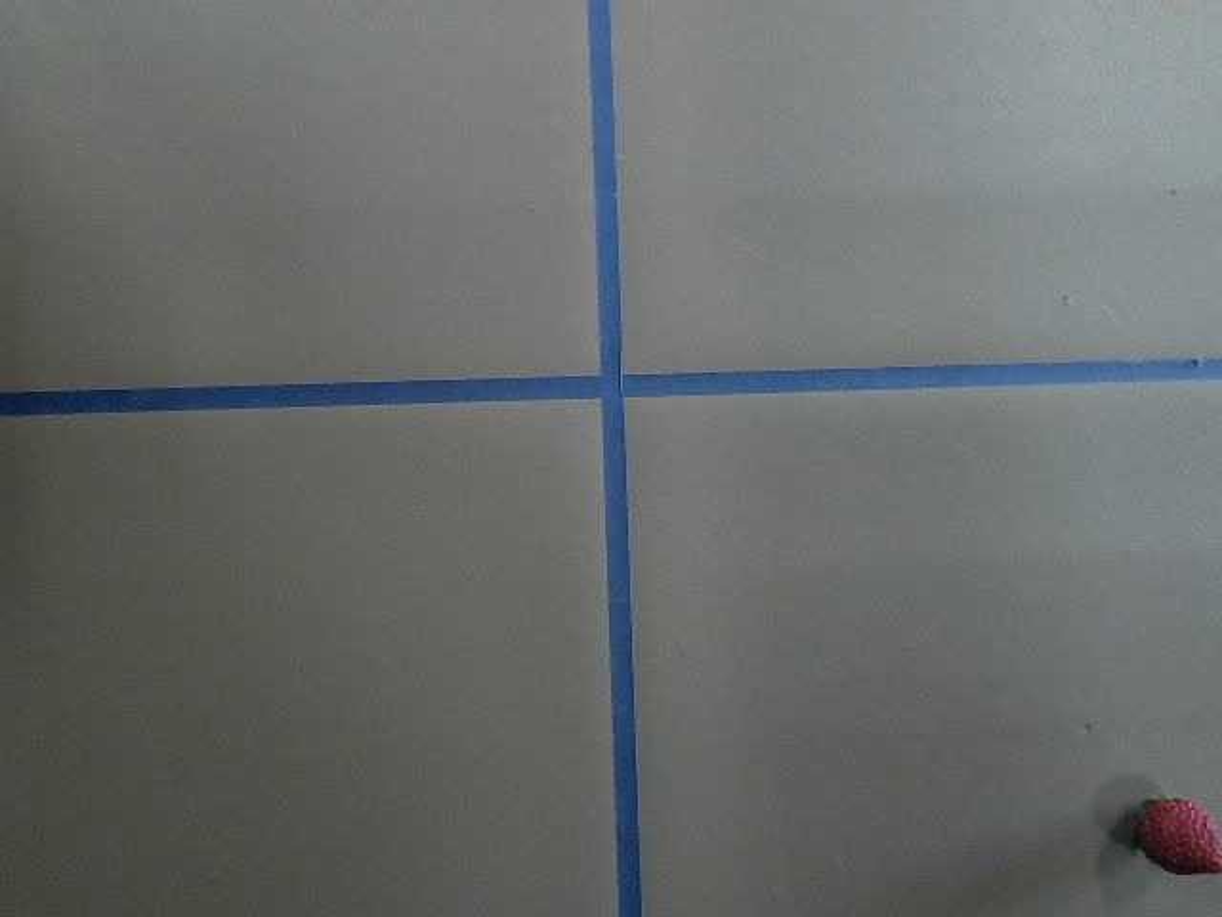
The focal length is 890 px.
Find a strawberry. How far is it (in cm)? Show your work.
Position in the image: (1177, 831)
Edge pixels: (1178, 799), (1178, 874)
Size in pixels = 874 - 799 = 75 px
Actual size ≈ 3.0 cm
Depth = focal length · actual size / size in pixels = 890 · 3.0 / 75 = 35.6 cm
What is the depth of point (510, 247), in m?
0.386
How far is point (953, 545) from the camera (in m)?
0.393
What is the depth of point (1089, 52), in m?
0.400
